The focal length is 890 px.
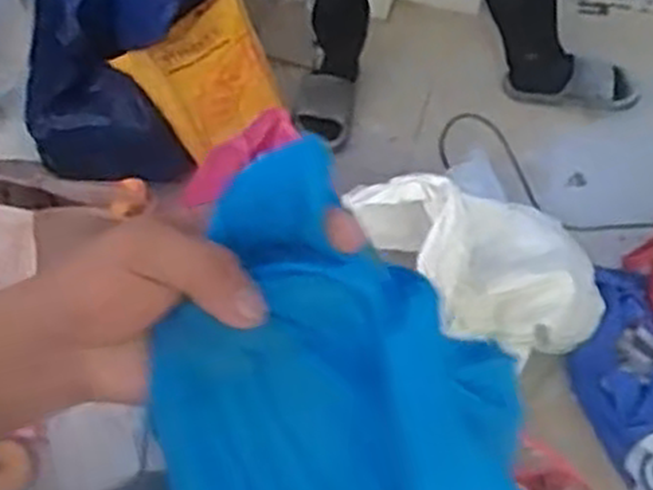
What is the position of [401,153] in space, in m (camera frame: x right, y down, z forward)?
(0.146, -0.179, 1.745)

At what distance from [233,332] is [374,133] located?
1.413 m

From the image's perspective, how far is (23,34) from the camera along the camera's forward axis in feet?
5.025

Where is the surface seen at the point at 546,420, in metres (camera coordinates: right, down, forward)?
(0.378, 0.303, 1.524)

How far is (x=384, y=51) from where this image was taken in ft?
6.158

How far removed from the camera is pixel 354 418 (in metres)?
0.436

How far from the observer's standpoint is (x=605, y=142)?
1706 millimetres

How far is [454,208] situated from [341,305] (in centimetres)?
89.9

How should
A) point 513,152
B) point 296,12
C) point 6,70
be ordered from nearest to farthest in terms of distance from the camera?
point 6,70 → point 513,152 → point 296,12

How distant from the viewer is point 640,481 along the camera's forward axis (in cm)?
134.9

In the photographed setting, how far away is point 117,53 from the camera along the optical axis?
5.076ft

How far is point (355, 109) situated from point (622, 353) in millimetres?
703

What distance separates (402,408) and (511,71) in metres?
1.371

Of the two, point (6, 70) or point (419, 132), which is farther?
point (419, 132)

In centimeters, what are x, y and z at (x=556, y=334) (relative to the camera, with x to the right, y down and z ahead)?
(35.7, 14.0, 137.1)

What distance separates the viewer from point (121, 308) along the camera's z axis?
0.364 m

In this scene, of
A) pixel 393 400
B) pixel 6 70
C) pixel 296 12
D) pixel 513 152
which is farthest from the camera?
pixel 296 12

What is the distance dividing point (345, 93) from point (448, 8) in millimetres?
320

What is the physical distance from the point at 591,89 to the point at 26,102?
3.501 ft

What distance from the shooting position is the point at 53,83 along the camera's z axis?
1588 mm

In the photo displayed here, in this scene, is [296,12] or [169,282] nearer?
[169,282]

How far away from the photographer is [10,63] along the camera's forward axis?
1.575m

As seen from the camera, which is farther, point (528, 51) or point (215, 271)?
point (528, 51)
